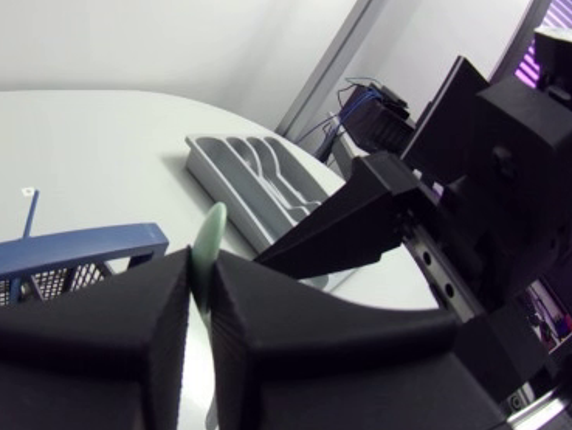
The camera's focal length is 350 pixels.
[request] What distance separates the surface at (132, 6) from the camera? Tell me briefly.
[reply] 0.570 m or so.
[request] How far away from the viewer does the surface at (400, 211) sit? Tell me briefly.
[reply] Depth: 0.161 m.
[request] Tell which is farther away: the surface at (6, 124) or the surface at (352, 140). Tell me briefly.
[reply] The surface at (352, 140) is deeper.
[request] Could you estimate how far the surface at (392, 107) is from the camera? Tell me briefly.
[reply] It's 1.368 m away.
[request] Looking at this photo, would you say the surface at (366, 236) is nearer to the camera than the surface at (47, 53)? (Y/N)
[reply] Y
